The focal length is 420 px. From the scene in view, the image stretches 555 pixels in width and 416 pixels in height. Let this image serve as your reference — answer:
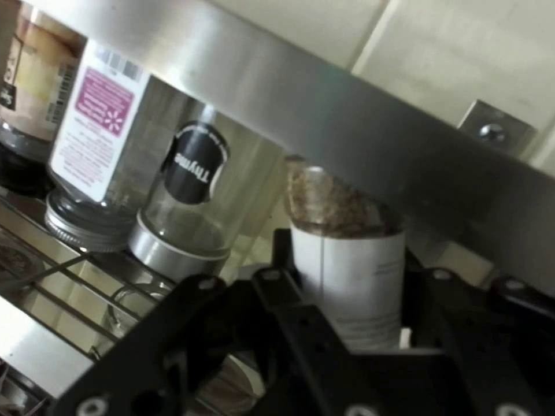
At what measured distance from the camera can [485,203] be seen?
0.351ft

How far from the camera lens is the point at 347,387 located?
75mm

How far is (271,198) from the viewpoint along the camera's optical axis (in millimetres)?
210

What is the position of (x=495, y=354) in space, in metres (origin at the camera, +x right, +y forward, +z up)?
(0.044, 0.089, -0.030)

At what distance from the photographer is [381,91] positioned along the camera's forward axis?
0.351ft

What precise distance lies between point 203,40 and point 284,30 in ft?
0.29

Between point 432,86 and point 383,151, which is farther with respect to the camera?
point 432,86

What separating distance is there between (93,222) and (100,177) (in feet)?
0.08

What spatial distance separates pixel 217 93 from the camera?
0.380ft

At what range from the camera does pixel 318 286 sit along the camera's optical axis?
0.444 ft

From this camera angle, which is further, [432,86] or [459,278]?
[432,86]

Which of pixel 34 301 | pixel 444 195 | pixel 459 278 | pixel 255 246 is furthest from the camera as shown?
pixel 255 246

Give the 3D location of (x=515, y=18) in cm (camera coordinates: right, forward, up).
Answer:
(9.3, 17.2, 7.4)

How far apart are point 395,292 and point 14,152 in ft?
0.57

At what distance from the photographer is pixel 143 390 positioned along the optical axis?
82 mm

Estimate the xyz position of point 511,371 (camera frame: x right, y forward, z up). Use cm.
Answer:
(4.4, 8.2, -3.1)

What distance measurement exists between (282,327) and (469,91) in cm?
13.8

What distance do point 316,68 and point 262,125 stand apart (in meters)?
0.02

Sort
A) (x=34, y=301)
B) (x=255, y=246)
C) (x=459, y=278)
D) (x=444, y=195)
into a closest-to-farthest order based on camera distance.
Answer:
(x=444, y=195)
(x=459, y=278)
(x=34, y=301)
(x=255, y=246)

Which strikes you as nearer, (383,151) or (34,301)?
(383,151)

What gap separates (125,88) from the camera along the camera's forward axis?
6.20 inches

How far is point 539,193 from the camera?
0.10 metres

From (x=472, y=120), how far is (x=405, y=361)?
12.2 centimetres
